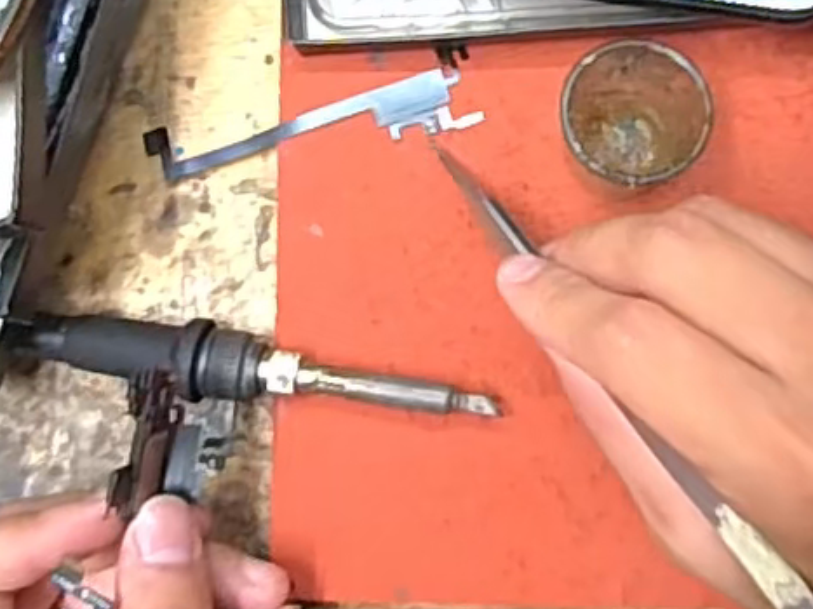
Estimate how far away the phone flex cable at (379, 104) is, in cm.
31.9
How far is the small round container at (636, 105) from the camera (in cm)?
28.5
